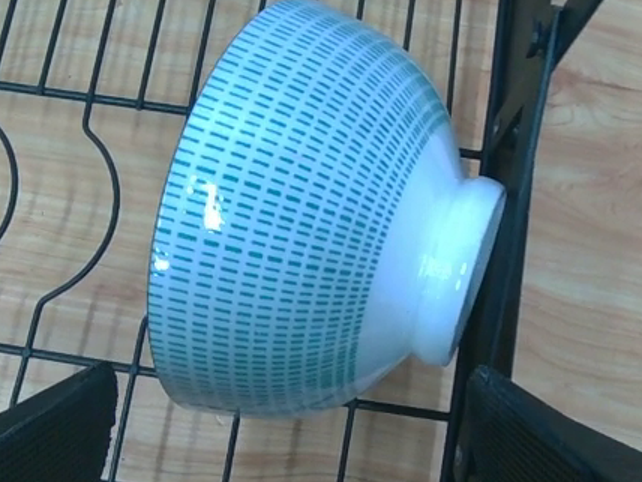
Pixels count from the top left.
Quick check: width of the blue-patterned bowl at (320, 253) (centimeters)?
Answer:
6.9 centimetres
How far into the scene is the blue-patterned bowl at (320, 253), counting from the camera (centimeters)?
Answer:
12.9 centimetres
